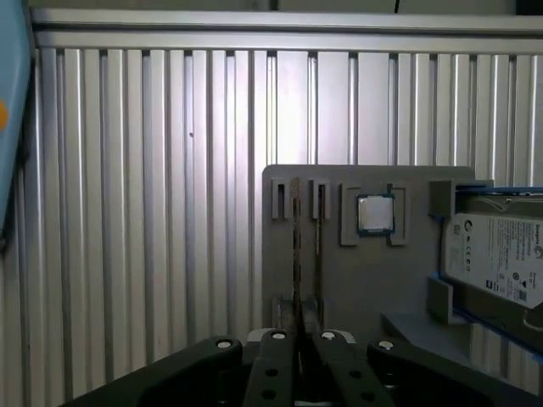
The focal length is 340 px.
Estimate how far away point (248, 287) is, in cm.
32.4
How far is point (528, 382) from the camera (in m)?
0.34
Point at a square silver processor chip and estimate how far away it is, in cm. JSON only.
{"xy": [376, 208], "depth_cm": 30.5}
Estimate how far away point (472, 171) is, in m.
0.32
